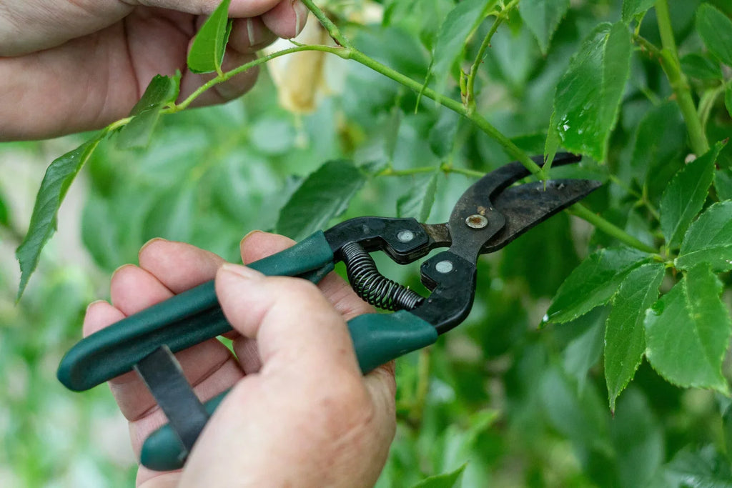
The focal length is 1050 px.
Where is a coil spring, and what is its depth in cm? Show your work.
Location: (375, 281)
Edges: (341, 251), (410, 309)
Size in the image = sqrt((410 - 341)**2 + (309 - 251)**2) = 90 px
Physical size ~ 3.2 cm
Depth = focal length * physical size / size in the image = 1050 * 3.2 / 90 = 37.3 cm
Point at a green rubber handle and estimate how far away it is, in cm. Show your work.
Location: (368, 354)
Edges: (140, 459), (425, 321)
Size in the image = sqrt((425 - 140)**2 + (459 - 321)**2) = 317 px
Physical size ~ 10.2 cm
Depth = focal length * physical size / size in the image = 1050 * 10.2 / 317 = 33.8 cm
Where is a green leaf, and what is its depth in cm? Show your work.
Location: (51, 206)
Edges: (18, 299), (101, 131)
Size in the image = sqrt((101 - 18)**2 + (299 - 131)**2) = 187 px
Physical size ~ 6.0 cm
Depth = focal length * physical size / size in the image = 1050 * 6.0 / 187 = 33.7 cm
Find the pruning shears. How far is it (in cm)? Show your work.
Location: (310, 263)
Edges: (68, 387), (596, 186)
Size in the image = sqrt((596 - 68)**2 + (387 - 186)**2) = 565 px
Physical size ~ 19.7 cm
Depth = focal length * physical size / size in the image = 1050 * 19.7 / 565 = 36.6 cm
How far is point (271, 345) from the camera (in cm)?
31.9
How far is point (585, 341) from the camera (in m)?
0.437
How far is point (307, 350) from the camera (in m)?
0.312
